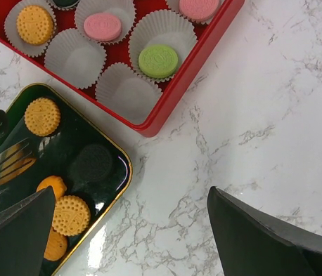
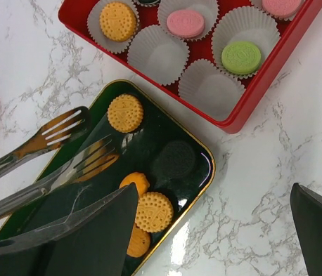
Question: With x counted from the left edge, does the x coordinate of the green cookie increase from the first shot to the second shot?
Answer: yes

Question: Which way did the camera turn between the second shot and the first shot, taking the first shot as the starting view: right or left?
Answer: left

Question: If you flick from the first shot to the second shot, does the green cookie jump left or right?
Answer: right

